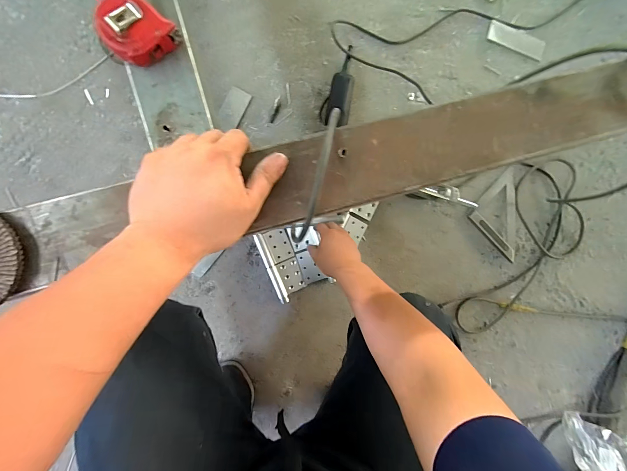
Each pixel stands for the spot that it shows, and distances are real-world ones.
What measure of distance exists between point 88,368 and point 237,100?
0.644 m

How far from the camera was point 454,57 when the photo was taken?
2.413 ft

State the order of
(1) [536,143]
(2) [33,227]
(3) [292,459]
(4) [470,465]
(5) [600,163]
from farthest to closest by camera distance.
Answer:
1. (5) [600,163]
2. (3) [292,459]
3. (1) [536,143]
4. (2) [33,227]
5. (4) [470,465]

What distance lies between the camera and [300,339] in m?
0.720

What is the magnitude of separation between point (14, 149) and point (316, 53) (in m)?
0.742

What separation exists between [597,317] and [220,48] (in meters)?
1.224

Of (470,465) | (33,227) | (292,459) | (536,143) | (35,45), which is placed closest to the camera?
(470,465)

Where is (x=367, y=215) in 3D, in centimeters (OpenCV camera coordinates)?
(13.5, -5.0, 70.9)

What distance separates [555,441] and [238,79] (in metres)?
1.251

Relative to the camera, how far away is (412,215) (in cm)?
72.9

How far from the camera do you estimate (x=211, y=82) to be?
26.28 inches

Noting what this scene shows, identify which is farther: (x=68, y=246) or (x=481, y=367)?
(x=481, y=367)

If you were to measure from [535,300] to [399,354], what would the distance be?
0.659 meters

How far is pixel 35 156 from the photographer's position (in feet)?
2.178

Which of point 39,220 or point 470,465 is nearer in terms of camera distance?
point 470,465

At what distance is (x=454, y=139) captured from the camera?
0.294m

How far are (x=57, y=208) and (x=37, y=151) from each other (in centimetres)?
59.3

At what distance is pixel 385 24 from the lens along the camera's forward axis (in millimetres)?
707

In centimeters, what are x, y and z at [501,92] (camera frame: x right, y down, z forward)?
(19.3, -14.6, 29.2)

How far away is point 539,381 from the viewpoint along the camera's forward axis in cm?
80.5

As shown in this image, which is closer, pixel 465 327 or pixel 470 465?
pixel 470 465

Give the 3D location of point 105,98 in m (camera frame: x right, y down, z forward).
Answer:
(-0.487, -0.321, 0.668)

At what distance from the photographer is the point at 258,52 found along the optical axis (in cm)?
68.4
